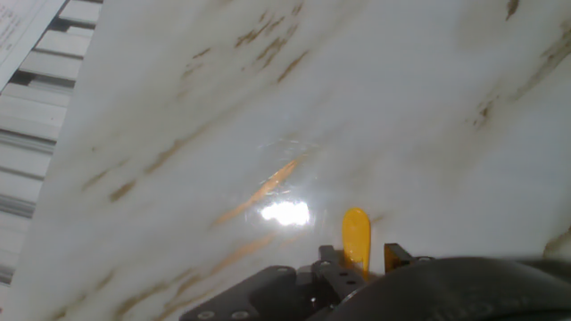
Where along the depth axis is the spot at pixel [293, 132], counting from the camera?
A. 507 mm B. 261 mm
B. 261 mm
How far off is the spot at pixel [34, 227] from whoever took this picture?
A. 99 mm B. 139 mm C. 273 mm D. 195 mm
C. 273 mm
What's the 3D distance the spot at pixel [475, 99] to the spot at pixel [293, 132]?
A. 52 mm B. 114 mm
B. 114 mm
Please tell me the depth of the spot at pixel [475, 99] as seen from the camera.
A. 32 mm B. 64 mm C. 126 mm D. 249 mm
D. 249 mm
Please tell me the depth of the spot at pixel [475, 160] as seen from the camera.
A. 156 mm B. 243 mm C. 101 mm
B. 243 mm
